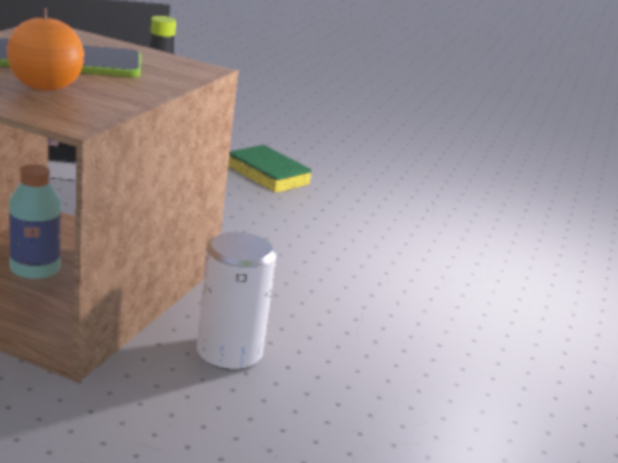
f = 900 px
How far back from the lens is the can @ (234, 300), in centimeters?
83.4
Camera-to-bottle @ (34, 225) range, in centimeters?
93.5
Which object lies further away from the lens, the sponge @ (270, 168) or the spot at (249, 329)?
sponge @ (270, 168)
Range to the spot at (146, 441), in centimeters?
75.9
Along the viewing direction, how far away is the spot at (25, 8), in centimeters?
128.2
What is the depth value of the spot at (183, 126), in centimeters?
87.1
